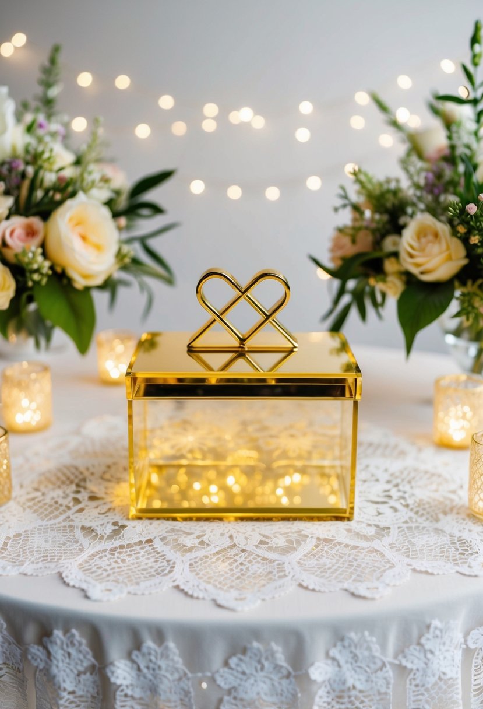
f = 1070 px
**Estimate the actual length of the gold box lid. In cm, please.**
20.1

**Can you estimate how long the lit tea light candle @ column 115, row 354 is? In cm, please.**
6.4

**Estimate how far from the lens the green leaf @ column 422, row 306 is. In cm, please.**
108.6

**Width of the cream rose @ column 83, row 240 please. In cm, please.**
7.7

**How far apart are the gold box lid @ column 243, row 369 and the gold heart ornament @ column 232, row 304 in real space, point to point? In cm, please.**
6.4

